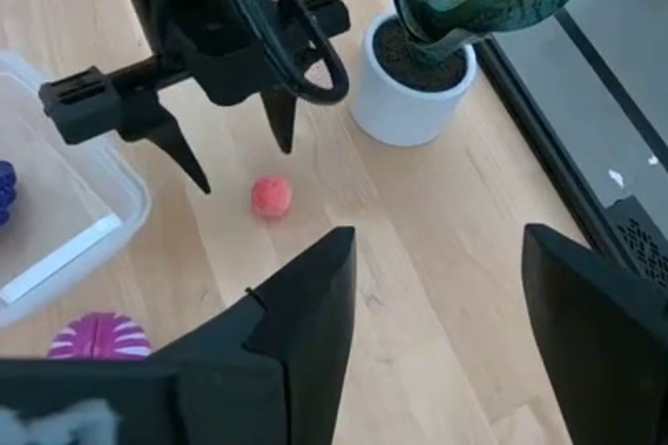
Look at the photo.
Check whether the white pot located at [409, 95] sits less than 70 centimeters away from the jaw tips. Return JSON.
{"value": true}
